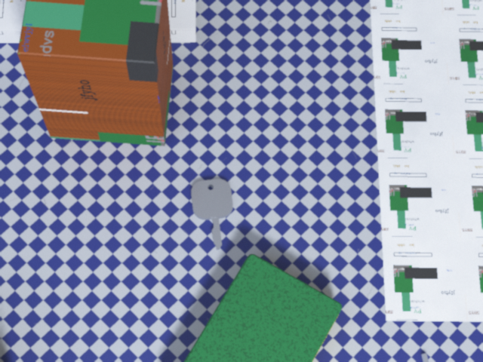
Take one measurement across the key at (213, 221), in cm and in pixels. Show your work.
True size ≈ 5.0 cm
Edges: (209, 179), (217, 249)
Size in the image = √((217 − 209)² + (249 − 179)²) = 70 px
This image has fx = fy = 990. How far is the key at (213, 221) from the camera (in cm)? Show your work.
Distance from the camera = focal length × true size ÷ size in the image = 990 × 5.0 ÷ 70 = 70.7 cm
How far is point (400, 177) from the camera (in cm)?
69.2
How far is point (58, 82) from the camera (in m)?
0.610
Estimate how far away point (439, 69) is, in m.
0.723
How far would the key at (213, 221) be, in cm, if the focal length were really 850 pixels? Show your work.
Distance from the camera = focal length × true size ÷ size in the image = 850 × 5.0 ÷ 70 = 60.7 cm
